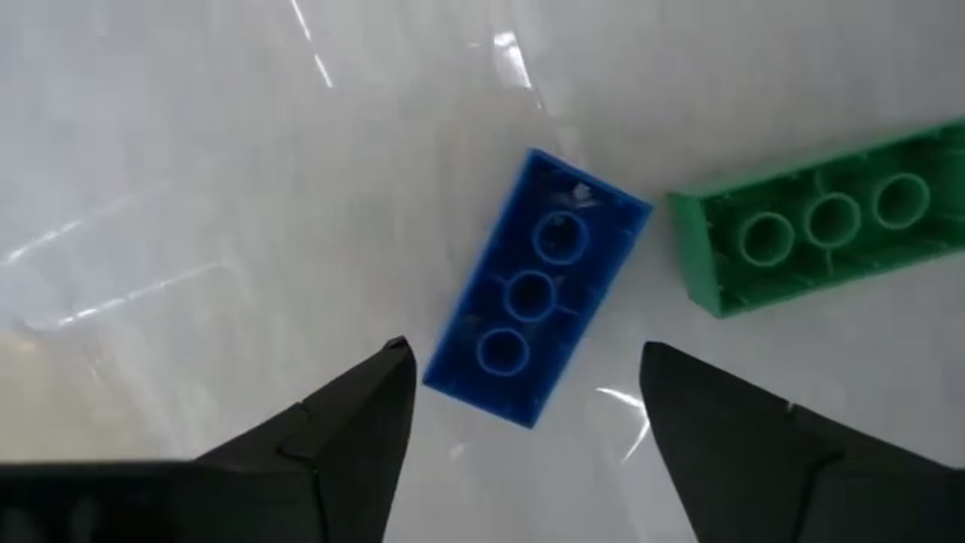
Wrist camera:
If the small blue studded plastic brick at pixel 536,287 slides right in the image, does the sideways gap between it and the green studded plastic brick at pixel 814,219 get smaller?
yes
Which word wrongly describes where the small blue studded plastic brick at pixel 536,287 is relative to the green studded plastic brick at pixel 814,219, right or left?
right
